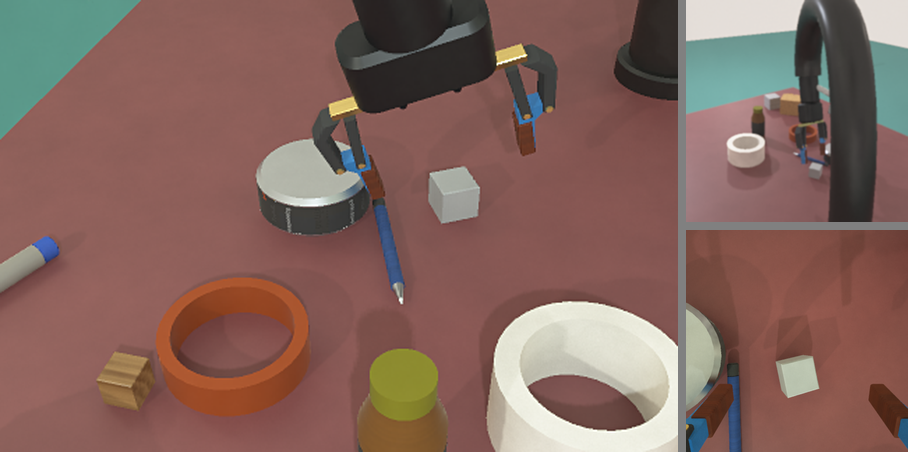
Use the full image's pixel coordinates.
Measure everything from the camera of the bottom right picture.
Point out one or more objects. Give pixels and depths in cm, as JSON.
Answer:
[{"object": "cube", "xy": [797, 375], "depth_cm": 14.1}, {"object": "pen", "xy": [734, 411], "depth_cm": 14.3}]

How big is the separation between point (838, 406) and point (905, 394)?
9.1cm

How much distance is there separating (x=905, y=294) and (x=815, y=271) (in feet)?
0.401

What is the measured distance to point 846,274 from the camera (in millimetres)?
191

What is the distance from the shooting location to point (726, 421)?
15.0 centimetres

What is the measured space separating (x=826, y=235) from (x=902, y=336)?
148 mm

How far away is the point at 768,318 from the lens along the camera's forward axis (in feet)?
0.539

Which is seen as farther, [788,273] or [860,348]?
[860,348]

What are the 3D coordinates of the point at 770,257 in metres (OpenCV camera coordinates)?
(-0.026, -0.082, 0.167)

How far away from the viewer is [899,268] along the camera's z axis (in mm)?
213

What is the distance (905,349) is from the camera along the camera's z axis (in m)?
0.211

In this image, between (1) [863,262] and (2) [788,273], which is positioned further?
(1) [863,262]

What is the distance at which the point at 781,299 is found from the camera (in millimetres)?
169

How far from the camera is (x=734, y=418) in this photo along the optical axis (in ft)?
0.470

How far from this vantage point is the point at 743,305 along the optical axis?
158 mm

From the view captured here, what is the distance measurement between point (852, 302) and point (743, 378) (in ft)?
0.458

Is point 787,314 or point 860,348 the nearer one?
point 787,314

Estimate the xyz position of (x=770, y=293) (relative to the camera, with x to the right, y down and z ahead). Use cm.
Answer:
(-2.6, -4.6, 16.6)
